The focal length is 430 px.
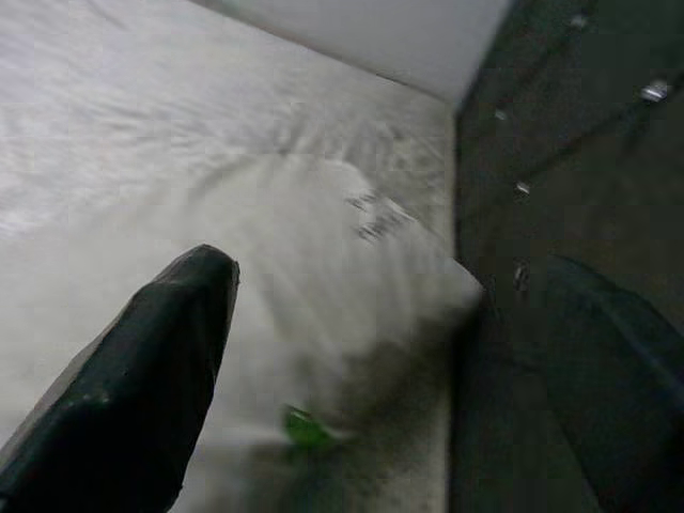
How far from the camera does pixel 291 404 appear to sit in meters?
0.32

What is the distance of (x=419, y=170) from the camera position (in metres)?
0.91

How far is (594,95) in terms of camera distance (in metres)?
0.47

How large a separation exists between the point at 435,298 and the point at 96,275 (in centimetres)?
31.8

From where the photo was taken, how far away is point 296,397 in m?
0.33

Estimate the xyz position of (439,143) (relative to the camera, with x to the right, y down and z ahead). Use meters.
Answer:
(0.224, -0.251, 1.019)

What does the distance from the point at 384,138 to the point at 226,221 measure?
0.63 meters

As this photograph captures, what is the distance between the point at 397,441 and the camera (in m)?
0.48

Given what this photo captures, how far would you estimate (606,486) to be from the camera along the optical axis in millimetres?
73

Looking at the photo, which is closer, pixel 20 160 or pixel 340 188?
pixel 340 188

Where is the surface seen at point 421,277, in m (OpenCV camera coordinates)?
(0.084, 0.027, 0.471)

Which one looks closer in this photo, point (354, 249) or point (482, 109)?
point (354, 249)

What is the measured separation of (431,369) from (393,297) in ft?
0.57

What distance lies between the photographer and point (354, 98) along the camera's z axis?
105.8 cm

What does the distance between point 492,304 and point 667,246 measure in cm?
24.4

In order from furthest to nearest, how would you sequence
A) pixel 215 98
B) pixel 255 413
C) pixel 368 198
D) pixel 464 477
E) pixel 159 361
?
1. pixel 215 98
2. pixel 368 198
3. pixel 464 477
4. pixel 255 413
5. pixel 159 361

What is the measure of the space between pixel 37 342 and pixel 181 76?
766 mm

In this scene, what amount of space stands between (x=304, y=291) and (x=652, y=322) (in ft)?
1.03

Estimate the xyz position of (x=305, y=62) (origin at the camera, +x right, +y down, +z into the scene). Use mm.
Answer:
(-98, -487, 1127)

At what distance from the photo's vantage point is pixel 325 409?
344 millimetres

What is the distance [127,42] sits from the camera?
37.12 inches

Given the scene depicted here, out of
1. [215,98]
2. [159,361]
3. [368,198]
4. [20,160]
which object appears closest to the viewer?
[159,361]

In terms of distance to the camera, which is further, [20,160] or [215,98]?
[215,98]
